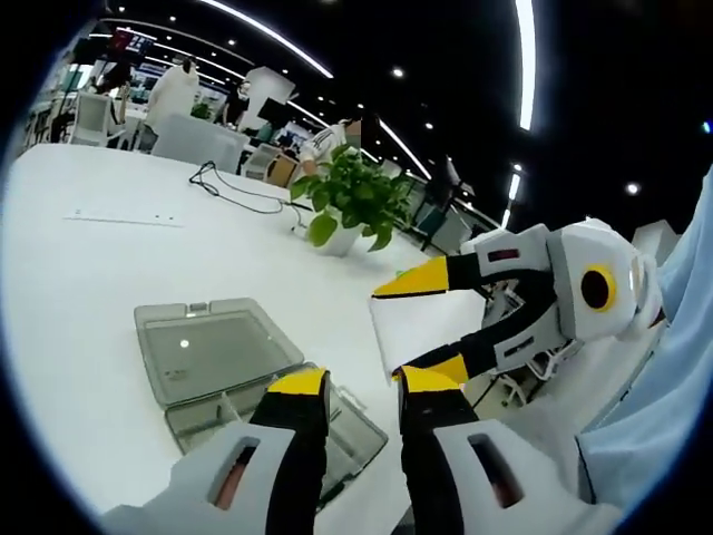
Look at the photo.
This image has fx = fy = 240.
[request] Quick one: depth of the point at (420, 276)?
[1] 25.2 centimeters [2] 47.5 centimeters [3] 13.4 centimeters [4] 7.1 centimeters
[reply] 3
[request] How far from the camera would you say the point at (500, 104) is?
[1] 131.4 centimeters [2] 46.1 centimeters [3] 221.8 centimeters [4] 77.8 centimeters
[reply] 3
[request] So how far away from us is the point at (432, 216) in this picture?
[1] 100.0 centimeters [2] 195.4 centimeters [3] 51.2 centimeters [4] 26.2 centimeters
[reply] 2
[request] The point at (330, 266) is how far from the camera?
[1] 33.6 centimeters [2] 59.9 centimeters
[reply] 2
